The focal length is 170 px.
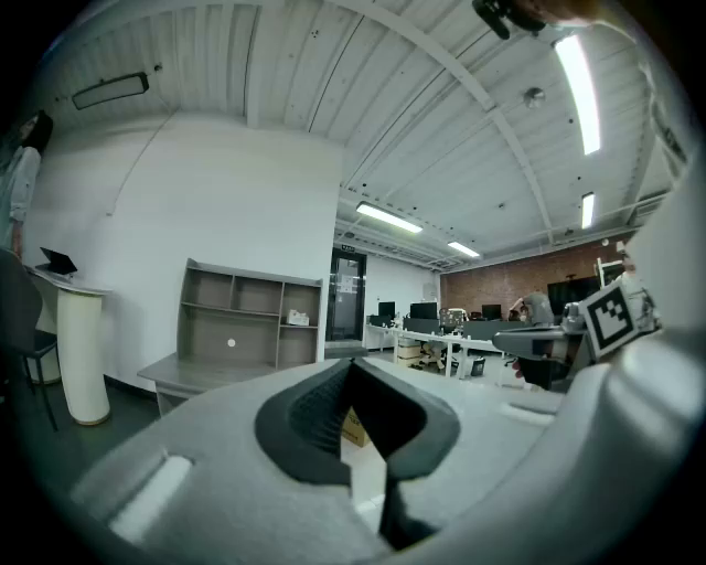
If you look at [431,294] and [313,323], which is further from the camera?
[431,294]

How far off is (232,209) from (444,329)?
10.096 ft

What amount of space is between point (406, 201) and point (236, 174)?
2.397 meters

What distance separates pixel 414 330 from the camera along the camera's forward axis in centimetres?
284.6

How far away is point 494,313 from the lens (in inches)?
139.33

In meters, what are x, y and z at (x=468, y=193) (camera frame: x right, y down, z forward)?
(1.770, -1.355, 2.110)

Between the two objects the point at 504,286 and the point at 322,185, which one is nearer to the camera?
the point at 322,185

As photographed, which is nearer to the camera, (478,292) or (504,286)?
(504,286)

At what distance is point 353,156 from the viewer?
1.740 m

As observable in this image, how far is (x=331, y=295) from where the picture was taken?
163.79 inches

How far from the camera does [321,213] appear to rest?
51.85 inches

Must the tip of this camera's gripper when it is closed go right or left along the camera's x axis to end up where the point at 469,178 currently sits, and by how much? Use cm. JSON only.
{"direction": "right", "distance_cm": 158.1}

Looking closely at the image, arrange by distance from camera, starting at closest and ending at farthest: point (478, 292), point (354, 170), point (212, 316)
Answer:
point (212, 316)
point (354, 170)
point (478, 292)

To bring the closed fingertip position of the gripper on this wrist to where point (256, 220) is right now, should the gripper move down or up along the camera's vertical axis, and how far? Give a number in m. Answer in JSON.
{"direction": "up", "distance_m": 0.494}

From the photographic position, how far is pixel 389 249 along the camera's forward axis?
4615mm

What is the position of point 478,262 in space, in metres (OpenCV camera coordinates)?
(3.861, -0.587, 4.466)

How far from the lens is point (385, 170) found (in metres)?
1.939

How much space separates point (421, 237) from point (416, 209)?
117.5 centimetres

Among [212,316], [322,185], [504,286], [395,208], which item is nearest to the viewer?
[212,316]

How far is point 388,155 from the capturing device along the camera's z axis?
163.6 cm

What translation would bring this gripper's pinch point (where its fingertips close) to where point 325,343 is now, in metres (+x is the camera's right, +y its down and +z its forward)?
(-0.675, 1.449, 3.692)

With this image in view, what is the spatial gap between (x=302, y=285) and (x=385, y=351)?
12.944 feet

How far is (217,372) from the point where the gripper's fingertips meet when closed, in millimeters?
1083

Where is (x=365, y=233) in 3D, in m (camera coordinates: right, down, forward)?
(0.252, -1.022, 3.485)

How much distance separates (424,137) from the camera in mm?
1383

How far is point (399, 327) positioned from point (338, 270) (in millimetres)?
2095

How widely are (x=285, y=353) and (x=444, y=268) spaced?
582.7cm
